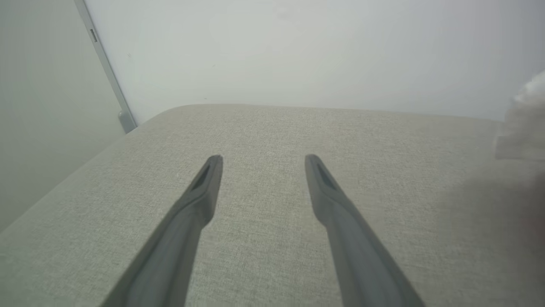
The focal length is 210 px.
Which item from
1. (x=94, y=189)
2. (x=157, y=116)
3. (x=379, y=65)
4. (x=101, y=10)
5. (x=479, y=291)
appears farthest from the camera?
(x=101, y=10)

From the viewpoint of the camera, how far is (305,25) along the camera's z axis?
0.507 meters

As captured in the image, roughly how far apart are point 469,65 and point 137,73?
0.976 metres

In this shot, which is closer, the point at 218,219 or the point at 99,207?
the point at 218,219

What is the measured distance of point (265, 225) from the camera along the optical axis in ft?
0.672

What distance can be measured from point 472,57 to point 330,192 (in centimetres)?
64.9

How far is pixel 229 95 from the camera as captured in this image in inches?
26.41

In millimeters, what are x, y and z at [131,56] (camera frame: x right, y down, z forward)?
(-471, -322, 662)

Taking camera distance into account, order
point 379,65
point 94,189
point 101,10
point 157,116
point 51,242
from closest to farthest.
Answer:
point 51,242 → point 94,189 → point 157,116 → point 379,65 → point 101,10

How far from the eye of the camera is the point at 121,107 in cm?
77.1

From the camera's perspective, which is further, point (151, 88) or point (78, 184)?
point (151, 88)

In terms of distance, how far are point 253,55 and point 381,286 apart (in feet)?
2.027

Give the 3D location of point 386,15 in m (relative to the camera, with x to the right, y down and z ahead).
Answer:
(0.264, -0.319, 0.460)

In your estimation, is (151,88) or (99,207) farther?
(151,88)

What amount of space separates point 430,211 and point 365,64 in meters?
0.445

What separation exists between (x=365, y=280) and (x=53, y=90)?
2.720 ft

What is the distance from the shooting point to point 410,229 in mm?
192

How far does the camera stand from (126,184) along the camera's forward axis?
268 millimetres

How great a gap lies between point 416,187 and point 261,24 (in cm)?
51.6

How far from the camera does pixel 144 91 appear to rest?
736 millimetres

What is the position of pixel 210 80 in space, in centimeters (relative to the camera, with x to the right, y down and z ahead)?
(-20.1, -23.3, 65.6)

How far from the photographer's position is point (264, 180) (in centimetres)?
25.1

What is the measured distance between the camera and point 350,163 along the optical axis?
0.875 feet
